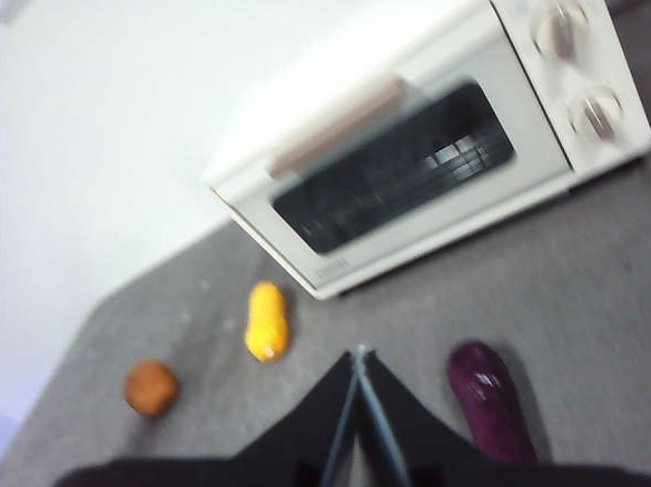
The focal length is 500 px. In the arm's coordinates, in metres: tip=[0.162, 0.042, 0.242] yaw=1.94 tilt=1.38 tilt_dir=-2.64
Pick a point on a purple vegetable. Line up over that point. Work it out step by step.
Purple vegetable: pixel (490, 401)
Going straight down, the gripper lands: below the picture
Offset right in the picture: about -0.018 m
Offset up in the picture: about 0.138 m
Picture right, in the arm's axes = (cos(yaw), sin(yaw)) = (cos(1.94), sin(1.94)) = (-0.361, 0.933)
Picture up, in the arm's axes = (-sin(yaw), cos(yaw)) = (-0.933, -0.361)
Move = offset right * picture right + offset up * picture up = -0.018 * (-0.361, 0.933) + 0.138 * (-0.933, -0.361) = (-0.122, -0.067) m
Target = tip + move = (0.162, 0.042) + (-0.122, -0.067) = (0.040, -0.025) m
Length of the move = sqrt((-0.122)^2 + (-0.067)^2) = 0.139 m
Lined up to begin with (within 0.02 m)? 0.139 >= 0.02, so no
